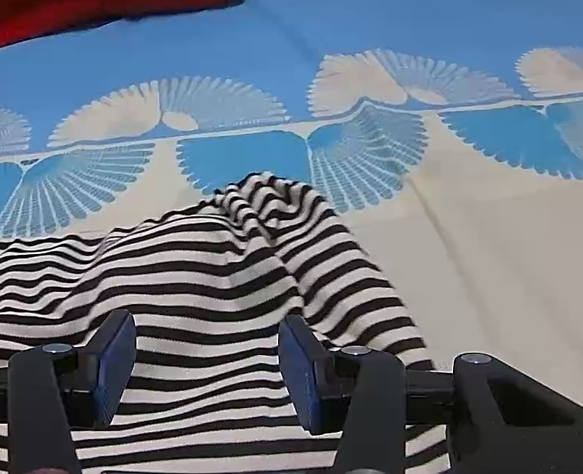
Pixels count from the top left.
Query: please estimate depth for the point at x=430, y=170
Answer in a sentence.
Result: The distance from the camera to the point at x=430, y=170 comes out to 50.5 centimetres.
Query: Tell me which of the point at x=464, y=289 and the point at x=98, y=146 is more distant from the lens. Answer in a sentence.
Result: Looking at the point at x=464, y=289 and the point at x=98, y=146, the one further back is the point at x=98, y=146.
Query: Which is closer to where the photo was taken from, the point at x=376, y=123 or the point at x=482, y=28? Answer in a sentence.
Result: Comparing the point at x=376, y=123 with the point at x=482, y=28, the nearer to the camera is the point at x=376, y=123.
